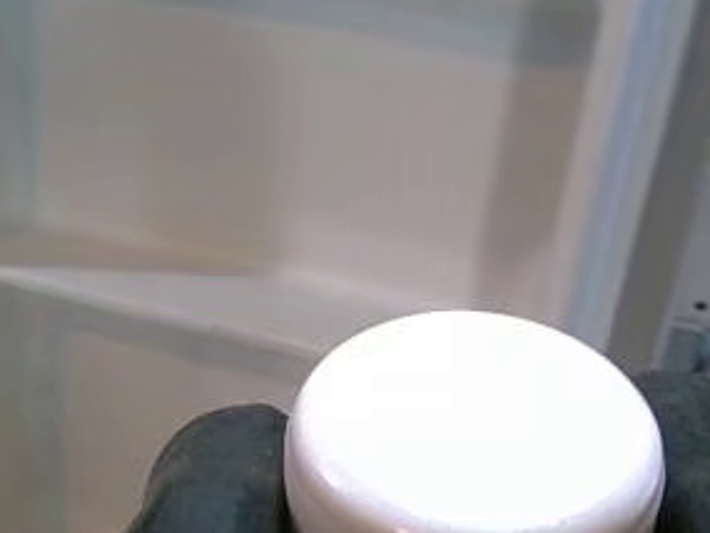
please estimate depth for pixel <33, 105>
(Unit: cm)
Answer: 56.1
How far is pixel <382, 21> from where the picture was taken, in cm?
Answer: 49.1
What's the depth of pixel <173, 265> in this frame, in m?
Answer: 0.551
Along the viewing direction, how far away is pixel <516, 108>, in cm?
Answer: 48.6
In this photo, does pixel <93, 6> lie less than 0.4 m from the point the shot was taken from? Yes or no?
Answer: no
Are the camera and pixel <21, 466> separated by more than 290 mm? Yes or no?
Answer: yes
